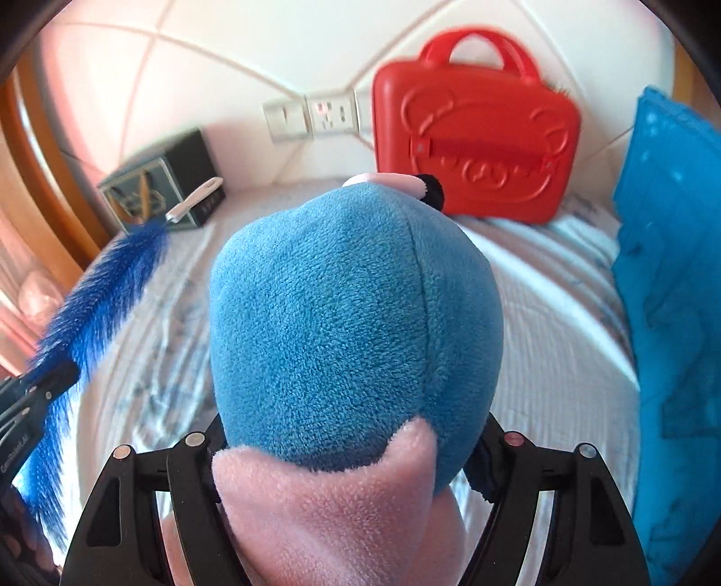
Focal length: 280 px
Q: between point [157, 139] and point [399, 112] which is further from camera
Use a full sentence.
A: For point [157, 139] versus point [399, 112], the deeper object is point [157, 139].
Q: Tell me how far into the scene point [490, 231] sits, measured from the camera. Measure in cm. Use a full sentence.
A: From where the picture was taken, point [490, 231] is about 38.1 cm away.
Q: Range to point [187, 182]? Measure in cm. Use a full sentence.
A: The range from the camera to point [187, 182] is 40.6 cm.
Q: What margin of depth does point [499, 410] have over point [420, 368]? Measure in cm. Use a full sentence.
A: Point [499, 410] is farther from the camera than point [420, 368] by 17.9 cm.
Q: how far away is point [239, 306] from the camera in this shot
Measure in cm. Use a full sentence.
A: Point [239, 306] sits 7.0 cm from the camera.
